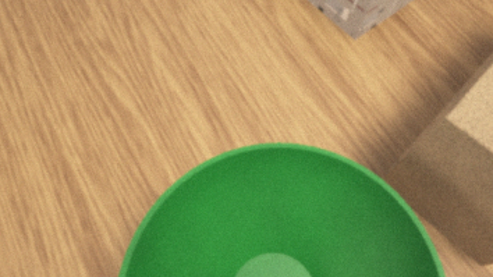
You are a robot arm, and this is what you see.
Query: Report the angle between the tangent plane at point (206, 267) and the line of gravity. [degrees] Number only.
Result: 40
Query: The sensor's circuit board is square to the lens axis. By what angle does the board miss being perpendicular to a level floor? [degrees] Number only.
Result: 61
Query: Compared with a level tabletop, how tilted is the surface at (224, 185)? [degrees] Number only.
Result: 63
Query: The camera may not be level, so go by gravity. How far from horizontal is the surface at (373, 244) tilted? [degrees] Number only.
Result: 59
